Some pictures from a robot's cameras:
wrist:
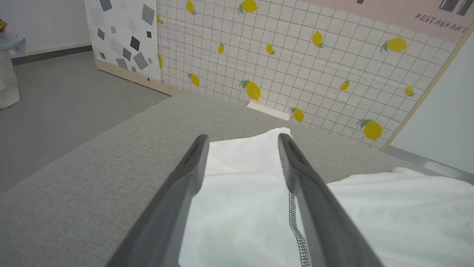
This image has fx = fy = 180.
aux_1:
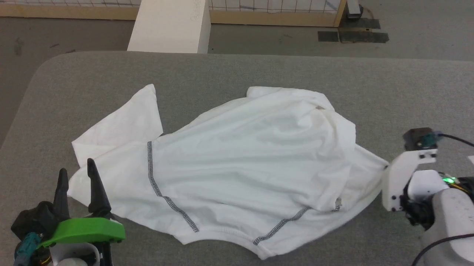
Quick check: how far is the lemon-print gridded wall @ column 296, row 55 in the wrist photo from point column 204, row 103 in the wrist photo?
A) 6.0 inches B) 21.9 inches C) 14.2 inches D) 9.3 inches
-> B
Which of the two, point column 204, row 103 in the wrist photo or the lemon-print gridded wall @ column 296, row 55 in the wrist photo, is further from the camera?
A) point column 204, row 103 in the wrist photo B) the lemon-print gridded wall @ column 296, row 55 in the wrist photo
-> B
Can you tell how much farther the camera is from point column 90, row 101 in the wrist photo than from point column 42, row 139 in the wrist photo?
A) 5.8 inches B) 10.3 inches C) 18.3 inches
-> B
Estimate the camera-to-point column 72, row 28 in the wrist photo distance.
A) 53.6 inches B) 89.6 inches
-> A
